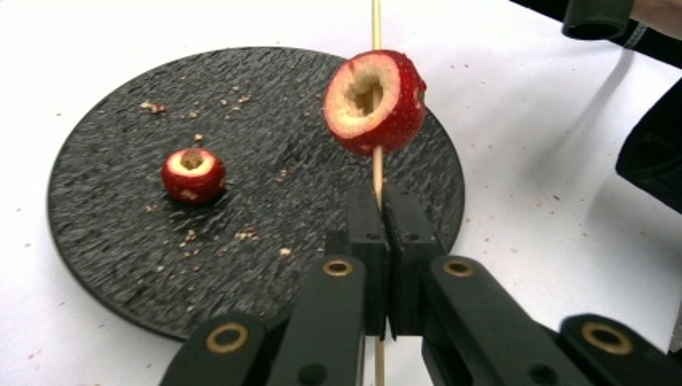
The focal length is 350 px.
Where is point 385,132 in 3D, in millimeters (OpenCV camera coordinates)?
(11, -14, 84)

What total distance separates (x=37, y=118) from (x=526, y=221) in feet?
1.01

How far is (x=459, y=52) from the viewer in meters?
0.33

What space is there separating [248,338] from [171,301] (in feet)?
0.31

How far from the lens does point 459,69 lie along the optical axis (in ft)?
1.02

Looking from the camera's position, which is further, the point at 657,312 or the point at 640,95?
the point at 640,95

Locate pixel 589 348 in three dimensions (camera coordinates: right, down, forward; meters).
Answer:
(0.038, 0.024, 0.053)

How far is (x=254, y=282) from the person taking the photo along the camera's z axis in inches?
5.88

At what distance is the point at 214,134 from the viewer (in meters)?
0.21

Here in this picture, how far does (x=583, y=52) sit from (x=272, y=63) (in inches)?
13.04

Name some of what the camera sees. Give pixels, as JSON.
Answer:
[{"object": "thin wooden skewer", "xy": [375, 169]}]

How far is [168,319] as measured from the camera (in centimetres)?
12.8

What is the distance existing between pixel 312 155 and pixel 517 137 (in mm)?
158

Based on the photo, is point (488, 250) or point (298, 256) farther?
point (488, 250)

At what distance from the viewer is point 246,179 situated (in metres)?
0.19

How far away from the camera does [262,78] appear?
0.24 metres

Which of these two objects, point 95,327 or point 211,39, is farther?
point 211,39

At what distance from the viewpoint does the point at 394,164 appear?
0.677 ft
